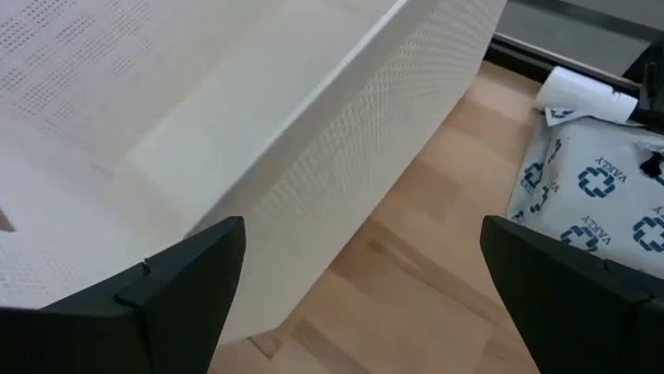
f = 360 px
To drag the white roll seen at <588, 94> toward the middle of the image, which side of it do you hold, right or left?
Left.

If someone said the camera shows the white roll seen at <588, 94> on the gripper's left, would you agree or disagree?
Disagree.

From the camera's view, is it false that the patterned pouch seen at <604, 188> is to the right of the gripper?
No.

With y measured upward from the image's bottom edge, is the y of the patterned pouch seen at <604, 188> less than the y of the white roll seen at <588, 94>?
Yes.

